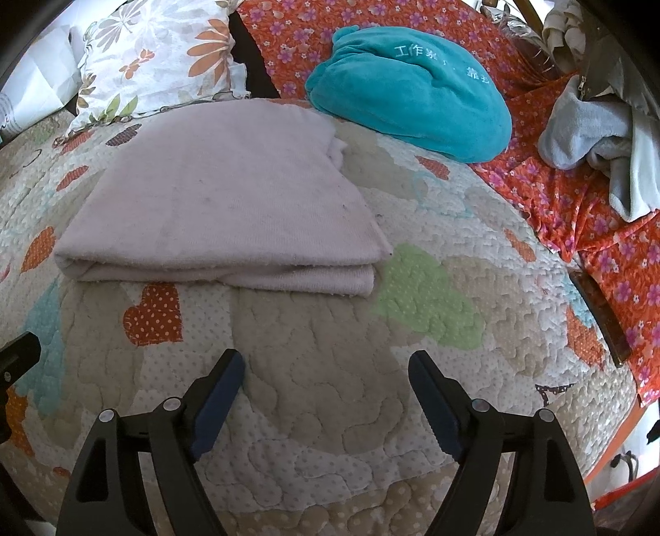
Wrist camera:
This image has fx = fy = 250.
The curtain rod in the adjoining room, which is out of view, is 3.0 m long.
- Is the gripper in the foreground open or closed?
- The gripper is open.
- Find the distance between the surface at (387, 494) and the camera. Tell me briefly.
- I'd say 8.7 centimetres.
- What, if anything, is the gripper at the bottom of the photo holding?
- The gripper does not appear to be holding anything.
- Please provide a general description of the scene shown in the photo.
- The photo shows a bed or similar soft surface covered with a patterned, quilted cover in beige and other colours. A folded pale pink cloth lies on it, with a teal cushion-like item, a white pillow with a leaf and flower print, and a red floral fabric further back. Black gripper fingers are visible along the lower edge, and some grey fabric is bunched at the upper right.
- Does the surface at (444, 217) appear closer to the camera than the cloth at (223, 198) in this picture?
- no
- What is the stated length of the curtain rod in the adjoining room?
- 3.0 m
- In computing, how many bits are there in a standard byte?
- Eight bits
